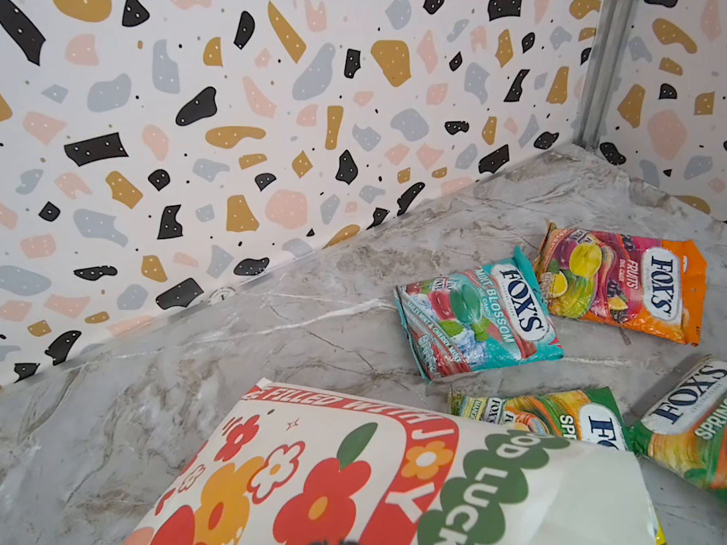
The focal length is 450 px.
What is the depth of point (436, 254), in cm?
57.4
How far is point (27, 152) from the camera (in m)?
0.42
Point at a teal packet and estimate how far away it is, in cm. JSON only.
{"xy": [474, 314], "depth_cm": 45.0}
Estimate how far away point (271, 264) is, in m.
0.62
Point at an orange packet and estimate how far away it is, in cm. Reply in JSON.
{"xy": [611, 278], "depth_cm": 46.0}
